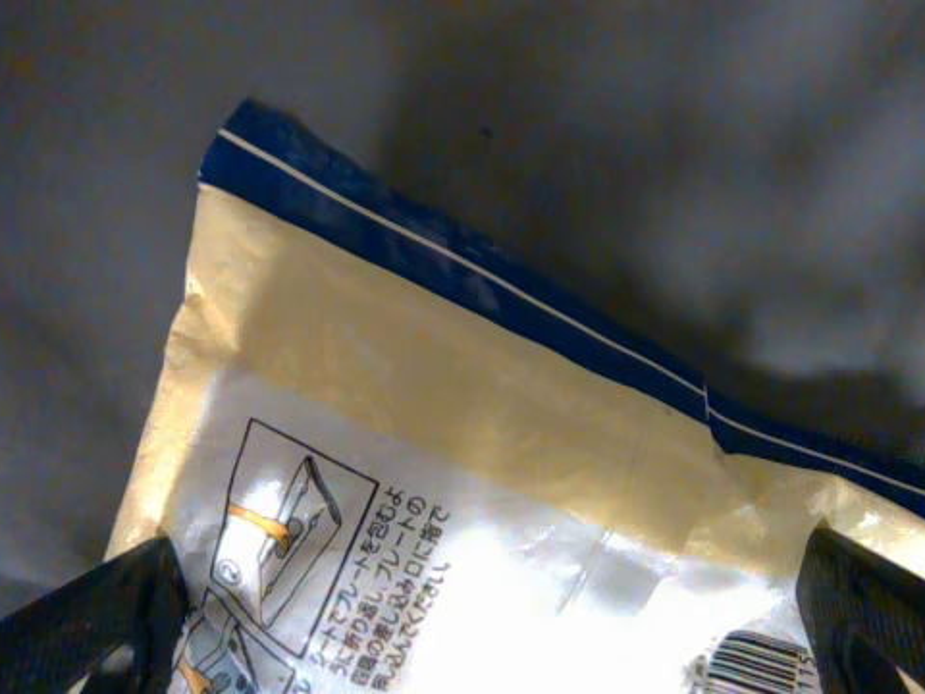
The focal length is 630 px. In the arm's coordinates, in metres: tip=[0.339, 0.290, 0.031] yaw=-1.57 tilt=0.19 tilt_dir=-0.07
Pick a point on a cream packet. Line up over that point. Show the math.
Cream packet: at (494, 480)
Going straight down, the gripper lands at: (490, 569)
Offset right in the picture ~ 0.000 m
Offset up in the picture ~ 0.016 m
Picture right, in the arm's axes = (cos(yaw), sin(yaw)) = (cos(-1.57), sin(-1.57)) = (0.001, -1.000)
Picture up, in the arm's axes = (-sin(yaw), cos(yaw)) = (1.000, 0.001)
Move = offset right * picture right + offset up * picture up = 0.000 * (0.001, -1.000) + 0.016 * (1.000, 0.001) = (0.016, 0.000) m
New position = tip + move = (0.339, 0.290) + (0.016, 0.000) = (0.355, 0.290) m
Distance to move = sqrt(0.016**2 + 0.000**2) = 0.016 m
Lined up before the move (within 0.02 m)? 0.016 < 0.02, so yes
